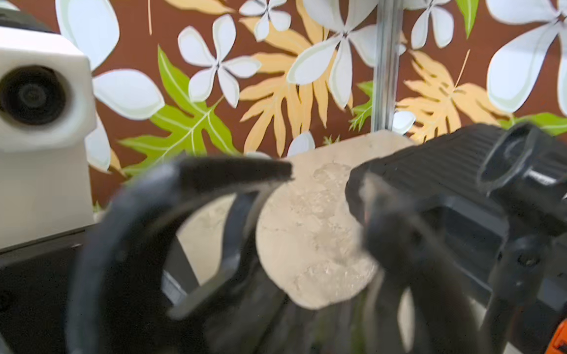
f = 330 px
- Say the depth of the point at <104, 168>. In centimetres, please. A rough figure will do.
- Maybe 60 centimetres.
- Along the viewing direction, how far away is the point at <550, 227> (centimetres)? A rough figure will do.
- Its depth is about 16 centimetres.
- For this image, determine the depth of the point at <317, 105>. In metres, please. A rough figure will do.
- Estimated at 0.74 metres.
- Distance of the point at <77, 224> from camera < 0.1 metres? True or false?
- false
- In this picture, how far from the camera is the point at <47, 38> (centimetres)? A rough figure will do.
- Close to 11 centimetres.
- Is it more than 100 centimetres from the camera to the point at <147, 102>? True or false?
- false
